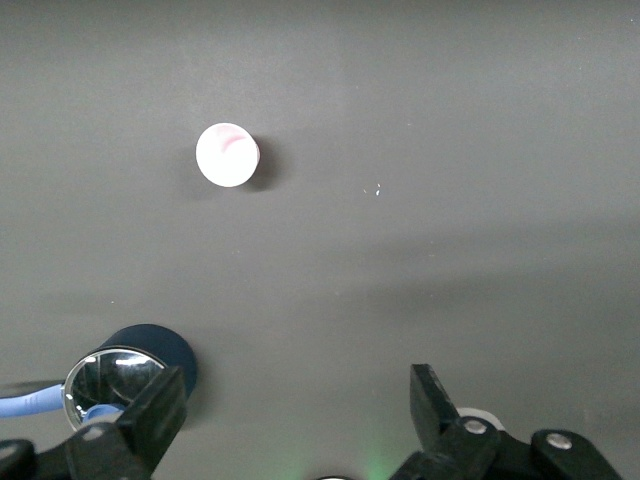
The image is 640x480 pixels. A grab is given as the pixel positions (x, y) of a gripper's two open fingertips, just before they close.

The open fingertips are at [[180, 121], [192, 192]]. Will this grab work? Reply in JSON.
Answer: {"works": false, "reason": "misses"}

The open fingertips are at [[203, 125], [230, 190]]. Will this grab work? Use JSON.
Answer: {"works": true}

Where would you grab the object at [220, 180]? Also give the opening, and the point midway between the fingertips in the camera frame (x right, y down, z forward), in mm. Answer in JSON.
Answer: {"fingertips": [[228, 118], [237, 188]], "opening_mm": 90, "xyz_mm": [-119, -119, 510]}

